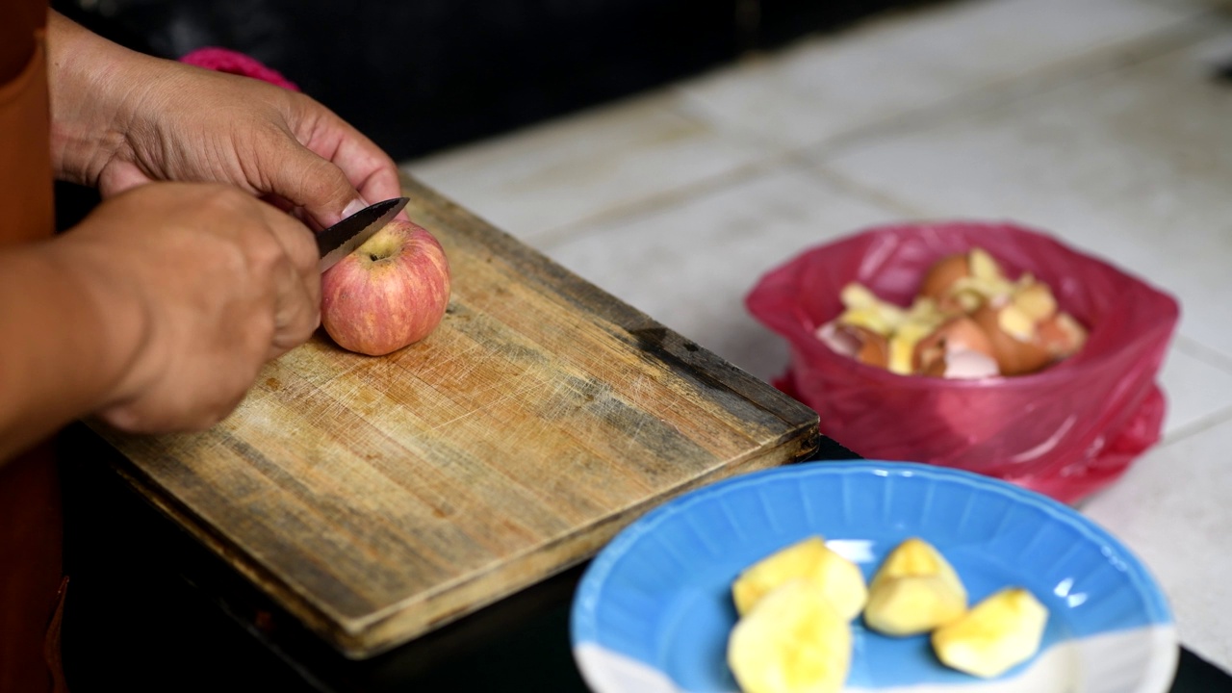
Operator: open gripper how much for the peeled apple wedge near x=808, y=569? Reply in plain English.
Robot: For the peeled apple wedge near x=808, y=569, the width is 3.2 cm.
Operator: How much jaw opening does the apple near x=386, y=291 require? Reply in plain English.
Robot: To grasp the apple near x=386, y=291, the gripper must open about 7.0 cm.
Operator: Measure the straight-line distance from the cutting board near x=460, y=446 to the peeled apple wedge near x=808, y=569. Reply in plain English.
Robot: The estimated distance from the peeled apple wedge near x=808, y=569 to the cutting board near x=460, y=446 is 18.6 cm.
